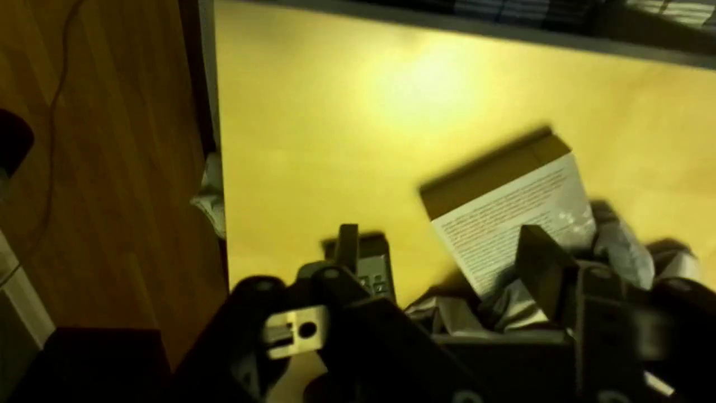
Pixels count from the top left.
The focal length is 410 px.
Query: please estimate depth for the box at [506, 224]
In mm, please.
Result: About 300 mm.
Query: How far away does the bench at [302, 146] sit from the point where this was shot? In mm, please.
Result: It's 284 mm away.
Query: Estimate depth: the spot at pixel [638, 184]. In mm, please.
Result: Around 320 mm.
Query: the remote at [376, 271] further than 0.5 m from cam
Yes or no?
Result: no
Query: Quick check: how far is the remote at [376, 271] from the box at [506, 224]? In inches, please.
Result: Straight line: 4.2 in.
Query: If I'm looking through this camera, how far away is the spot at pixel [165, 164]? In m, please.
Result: The camera is 1.476 m from the spot at pixel [165, 164].
